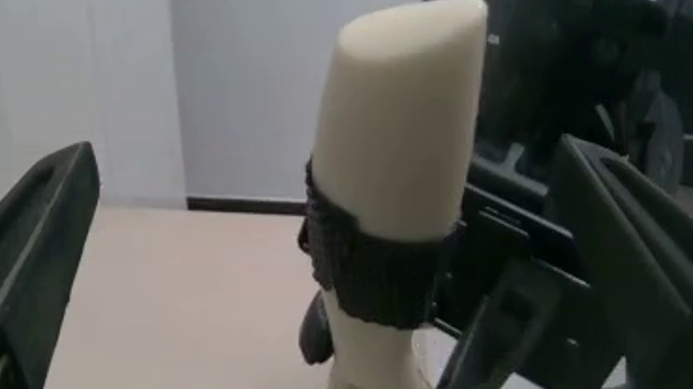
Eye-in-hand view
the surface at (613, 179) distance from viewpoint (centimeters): 12.0
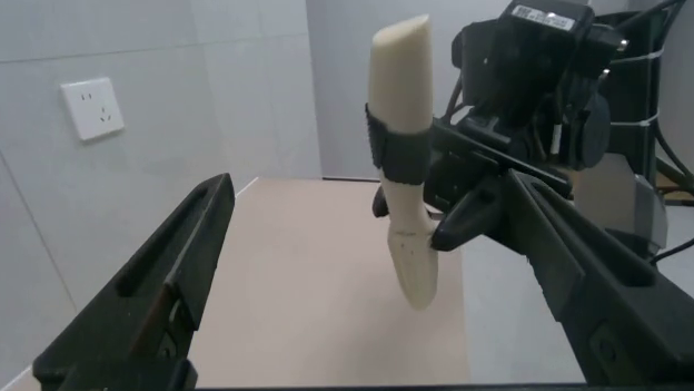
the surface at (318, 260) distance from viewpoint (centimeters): 75.1
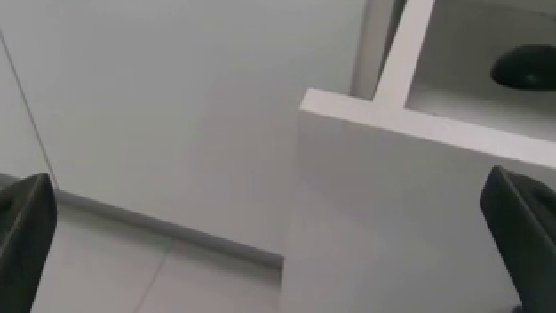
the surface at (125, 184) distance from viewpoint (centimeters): 72.7
